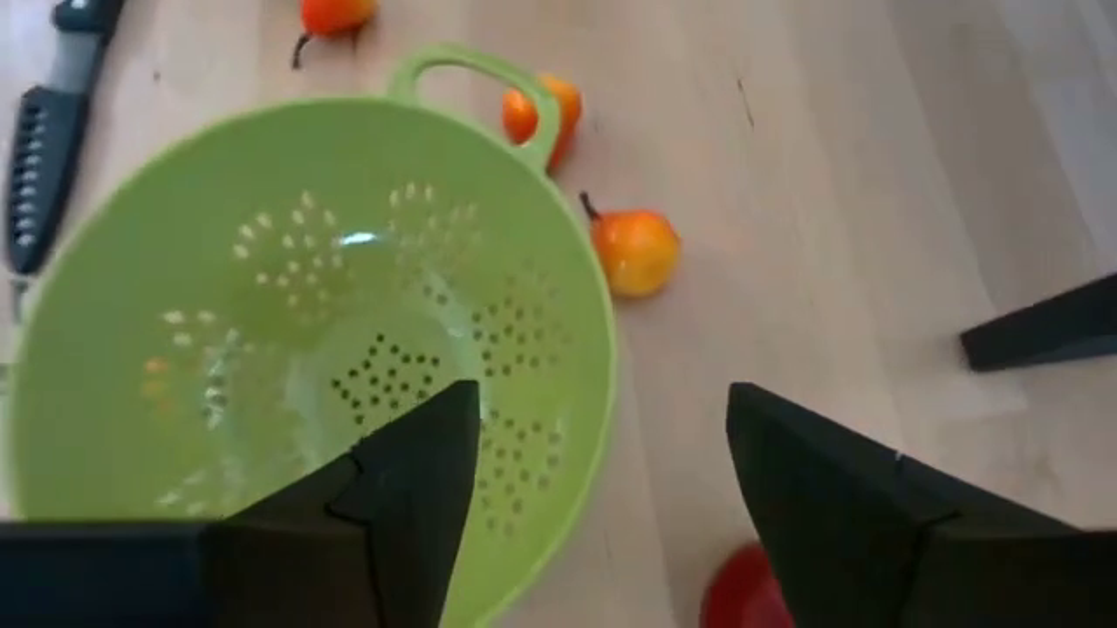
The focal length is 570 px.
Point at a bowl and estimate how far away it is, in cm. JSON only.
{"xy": [315, 349], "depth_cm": 20.2}
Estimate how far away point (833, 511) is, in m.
0.073
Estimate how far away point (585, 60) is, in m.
0.246
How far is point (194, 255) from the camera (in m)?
0.170
